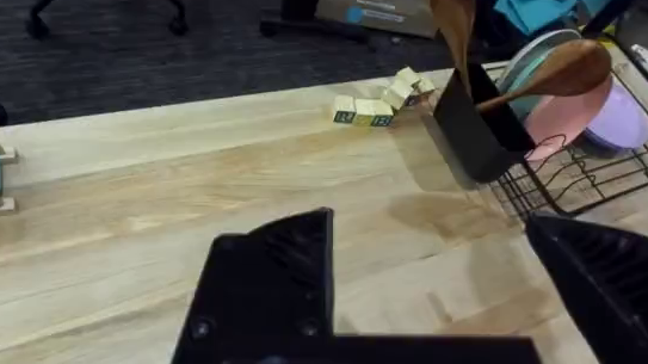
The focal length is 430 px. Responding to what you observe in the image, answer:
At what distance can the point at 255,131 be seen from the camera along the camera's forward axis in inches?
24.98

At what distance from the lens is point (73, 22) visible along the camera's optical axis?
1732mm

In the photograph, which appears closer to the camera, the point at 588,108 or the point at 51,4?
the point at 588,108

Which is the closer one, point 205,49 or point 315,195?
point 315,195

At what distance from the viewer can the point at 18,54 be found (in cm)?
160.4

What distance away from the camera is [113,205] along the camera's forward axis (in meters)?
0.532

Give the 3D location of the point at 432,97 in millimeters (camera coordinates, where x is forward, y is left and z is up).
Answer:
(756, -190, 148)

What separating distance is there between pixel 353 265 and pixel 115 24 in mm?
1670

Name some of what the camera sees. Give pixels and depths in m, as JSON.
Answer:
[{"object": "black utensil holder", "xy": [471, 130], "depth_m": 0.603}]

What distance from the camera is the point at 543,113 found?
0.657 metres

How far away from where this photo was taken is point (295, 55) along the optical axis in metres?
1.944

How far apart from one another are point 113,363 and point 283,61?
1620 millimetres

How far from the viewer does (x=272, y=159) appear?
0.618 m

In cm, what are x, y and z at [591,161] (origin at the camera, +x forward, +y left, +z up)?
(77.3, -48.3, 3.7)

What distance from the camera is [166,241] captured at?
526 millimetres

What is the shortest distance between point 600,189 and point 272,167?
1.869 feet

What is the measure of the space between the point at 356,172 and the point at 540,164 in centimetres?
33.7

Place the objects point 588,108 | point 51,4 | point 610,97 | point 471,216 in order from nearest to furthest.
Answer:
1. point 471,216
2. point 588,108
3. point 610,97
4. point 51,4
